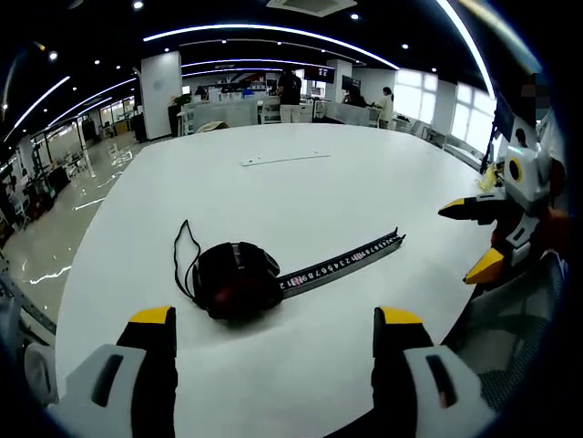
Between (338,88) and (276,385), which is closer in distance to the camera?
(276,385)

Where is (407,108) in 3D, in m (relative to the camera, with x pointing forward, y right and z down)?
(4.361, 3.919, -3.606)

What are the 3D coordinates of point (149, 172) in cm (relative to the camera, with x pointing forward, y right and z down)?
(51.0, -43.8, -16.6)

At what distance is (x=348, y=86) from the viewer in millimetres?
3314

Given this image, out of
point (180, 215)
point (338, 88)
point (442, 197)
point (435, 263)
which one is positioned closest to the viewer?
point (435, 263)

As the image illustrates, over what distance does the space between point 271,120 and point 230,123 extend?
7.158ft

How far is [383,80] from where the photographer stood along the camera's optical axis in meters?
4.678

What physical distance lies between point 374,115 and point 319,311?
13.490 feet

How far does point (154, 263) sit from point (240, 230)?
0.494 feet

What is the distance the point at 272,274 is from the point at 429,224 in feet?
1.236

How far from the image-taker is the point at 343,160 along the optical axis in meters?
0.600

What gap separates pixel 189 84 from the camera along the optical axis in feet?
14.916

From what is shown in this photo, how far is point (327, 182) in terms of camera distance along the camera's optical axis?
1.492 feet

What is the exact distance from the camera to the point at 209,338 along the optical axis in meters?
0.172

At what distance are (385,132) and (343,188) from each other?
4.027 ft

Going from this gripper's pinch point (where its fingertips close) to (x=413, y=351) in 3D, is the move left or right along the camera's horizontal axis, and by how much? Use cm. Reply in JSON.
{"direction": "right", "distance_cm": 5.4}

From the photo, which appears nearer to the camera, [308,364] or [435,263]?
[308,364]

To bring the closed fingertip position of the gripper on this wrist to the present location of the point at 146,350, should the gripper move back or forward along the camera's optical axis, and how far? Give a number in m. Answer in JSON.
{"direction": "back", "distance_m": 0.071}

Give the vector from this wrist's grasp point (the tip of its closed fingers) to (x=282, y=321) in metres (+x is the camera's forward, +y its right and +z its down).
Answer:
(0.080, -0.004, 0.051)

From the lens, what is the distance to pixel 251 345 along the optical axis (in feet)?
0.561

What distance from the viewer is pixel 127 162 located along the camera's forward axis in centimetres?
271.9

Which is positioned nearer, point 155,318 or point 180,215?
point 155,318

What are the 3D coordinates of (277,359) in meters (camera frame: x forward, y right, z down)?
(0.161, -0.006, 0.138)

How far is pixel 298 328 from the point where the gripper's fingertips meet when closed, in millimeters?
94

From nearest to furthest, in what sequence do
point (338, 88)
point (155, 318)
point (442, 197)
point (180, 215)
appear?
point (155, 318), point (180, 215), point (442, 197), point (338, 88)

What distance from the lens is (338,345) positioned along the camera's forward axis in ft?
0.563

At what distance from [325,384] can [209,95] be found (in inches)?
234.86
